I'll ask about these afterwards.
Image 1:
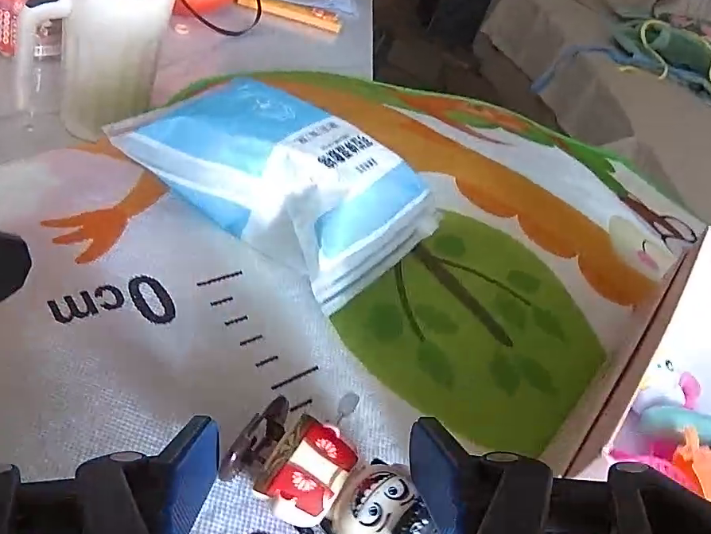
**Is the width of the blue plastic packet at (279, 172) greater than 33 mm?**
yep

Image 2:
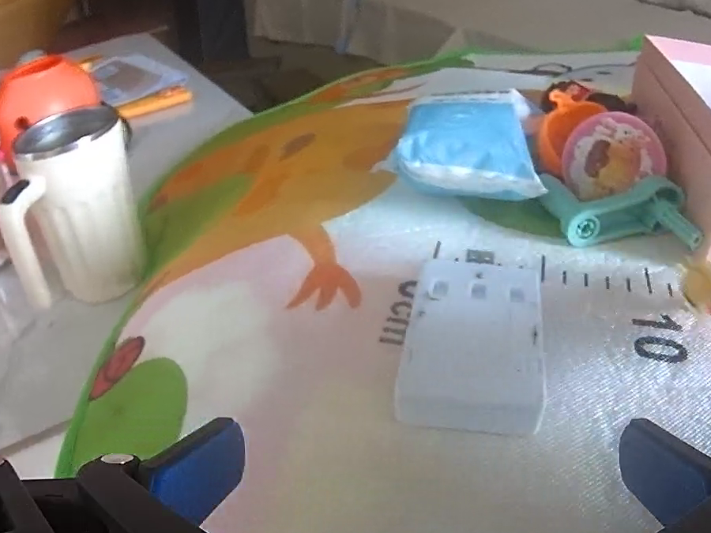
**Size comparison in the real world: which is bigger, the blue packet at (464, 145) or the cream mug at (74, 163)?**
the cream mug

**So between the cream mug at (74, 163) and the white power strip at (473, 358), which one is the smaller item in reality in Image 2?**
the white power strip

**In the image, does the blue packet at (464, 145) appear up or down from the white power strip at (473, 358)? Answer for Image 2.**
up

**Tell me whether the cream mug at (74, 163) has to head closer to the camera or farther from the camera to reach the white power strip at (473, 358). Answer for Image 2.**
closer

